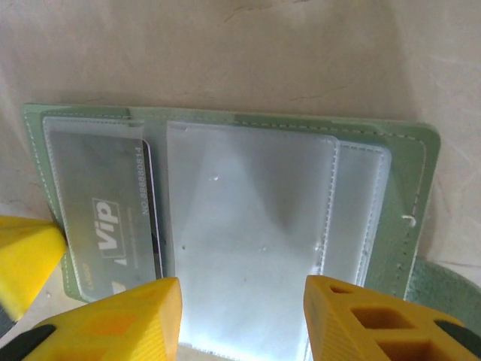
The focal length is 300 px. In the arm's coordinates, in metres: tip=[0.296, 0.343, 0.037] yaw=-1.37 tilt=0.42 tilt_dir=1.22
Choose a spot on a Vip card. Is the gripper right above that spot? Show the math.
Vip card: at (101, 203)
Spot straight below the gripper: (254, 271)
Error right in the picture ≈ -0.069 m
Error up in the picture ≈ 0.018 m
Picture right, in the arm's axes = (cos(yaw), sin(yaw)) = (cos(-1.37), sin(-1.37)) = (0.199, -0.980)
Picture up, in the arm's axes = (-sin(yaw), cos(yaw)) = (0.980, 0.199)
Move = error right · picture right + error up · picture up = -0.069 · (0.199, -0.980) + 0.018 · (0.980, 0.199) = (0.004, 0.071) m
Target = tip + move = (0.296, 0.343) + (0.004, 0.071) = (0.300, 0.414) m
Length of the move = √(0.004² + 0.071²) = 0.071 m
Lined up (within 0.02 m)? 0.071 ≥ 0.02, so no
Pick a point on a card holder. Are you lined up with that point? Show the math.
Card holder: at (406, 195)
Spot straight below the gripper: (254, 271)
Error right in the picture ≈ 0.043 m
Error up in the picture ≈ 0.033 m
Picture right, in the arm's axes = (cos(yaw), sin(yaw)) = (cos(-1.37), sin(-1.37)) = (0.199, -0.980)
Picture up, in the arm's axes = (-sin(yaw), cos(yaw)) = (0.980, 0.199)
Move = error right · picture right + error up · picture up = 0.043 · (0.199, -0.980) + 0.033 · (0.980, 0.199) = (0.041, -0.036) m
Target = tip + move = (0.296, 0.343) + (0.041, -0.036) = (0.337, 0.307) m
Length of the move = √(0.041² + (-0.036)²) = 0.055 m
Lined up (within 0.02 m)? 0.055 ≥ 0.02, so no
